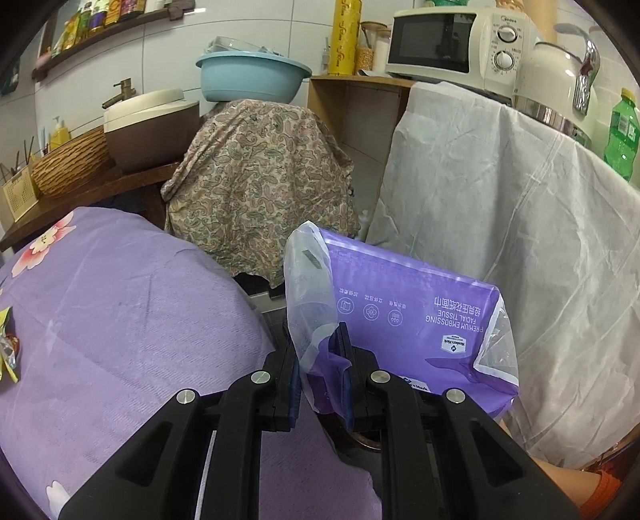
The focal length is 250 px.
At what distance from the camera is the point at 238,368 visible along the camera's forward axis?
148 millimetres

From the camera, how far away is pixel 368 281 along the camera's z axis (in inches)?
5.25

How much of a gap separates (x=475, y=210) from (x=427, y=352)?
1.093ft

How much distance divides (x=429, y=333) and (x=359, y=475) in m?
0.120

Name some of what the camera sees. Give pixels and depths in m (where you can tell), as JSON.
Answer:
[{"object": "purple facial tissue wrapper", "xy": [416, 316], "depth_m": 0.133}, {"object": "blue basin", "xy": [252, 76], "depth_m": 0.455}, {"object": "white draped counter", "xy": [520, 224], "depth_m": 0.265}, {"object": "microwave", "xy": [452, 44]}, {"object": "purple tablecloth", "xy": [120, 312], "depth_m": 0.154}, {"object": "yellow snack wrapper", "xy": [8, 348]}]

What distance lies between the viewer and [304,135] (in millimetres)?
565

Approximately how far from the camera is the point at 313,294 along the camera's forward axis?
10.3 centimetres

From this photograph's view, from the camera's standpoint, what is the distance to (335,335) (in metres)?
0.097

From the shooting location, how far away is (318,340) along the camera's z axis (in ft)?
0.294

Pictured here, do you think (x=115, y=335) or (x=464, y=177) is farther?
(x=464, y=177)

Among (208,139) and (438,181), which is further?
(208,139)

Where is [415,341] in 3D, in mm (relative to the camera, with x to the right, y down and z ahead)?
(53, 41, 127)

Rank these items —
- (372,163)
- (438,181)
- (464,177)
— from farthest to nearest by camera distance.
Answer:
(372,163), (438,181), (464,177)

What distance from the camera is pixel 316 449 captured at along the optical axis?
12.2 centimetres

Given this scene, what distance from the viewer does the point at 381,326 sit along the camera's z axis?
12.6cm

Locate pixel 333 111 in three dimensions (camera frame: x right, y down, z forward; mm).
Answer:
(55, -696, 931)

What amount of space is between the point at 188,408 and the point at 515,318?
0.401 m

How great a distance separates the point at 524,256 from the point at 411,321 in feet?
0.907
